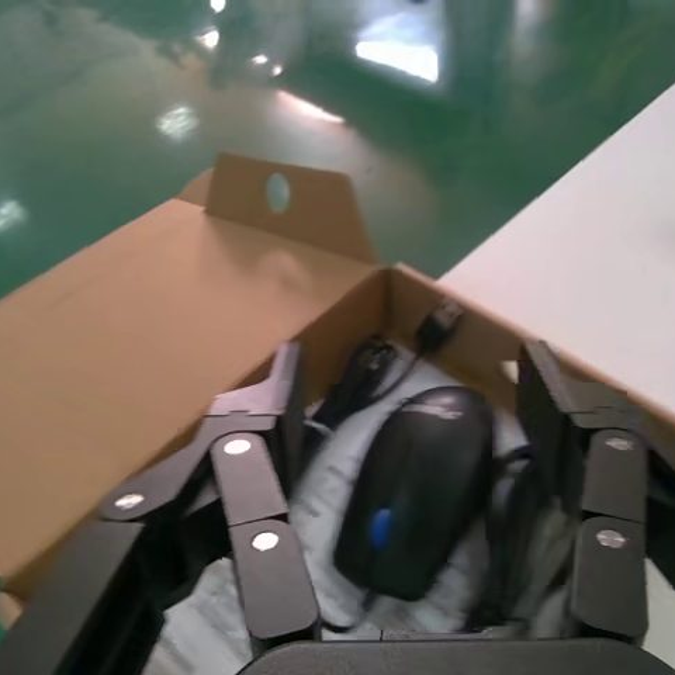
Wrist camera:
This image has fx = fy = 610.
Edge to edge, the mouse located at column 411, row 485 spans 6cm.
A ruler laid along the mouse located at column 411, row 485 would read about 10cm.
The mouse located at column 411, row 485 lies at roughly 27cm from the camera.
